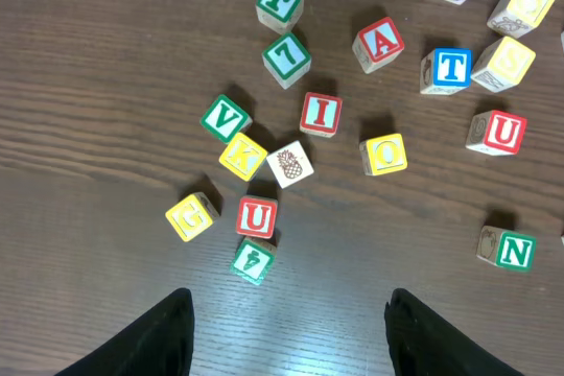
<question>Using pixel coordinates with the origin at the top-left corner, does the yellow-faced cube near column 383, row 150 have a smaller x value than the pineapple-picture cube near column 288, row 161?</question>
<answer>No.</answer>
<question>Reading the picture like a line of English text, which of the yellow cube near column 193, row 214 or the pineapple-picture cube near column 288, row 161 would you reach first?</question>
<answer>The yellow cube.</answer>
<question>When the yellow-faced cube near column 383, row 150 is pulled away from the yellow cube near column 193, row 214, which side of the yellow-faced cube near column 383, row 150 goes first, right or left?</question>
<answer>Right.</answer>
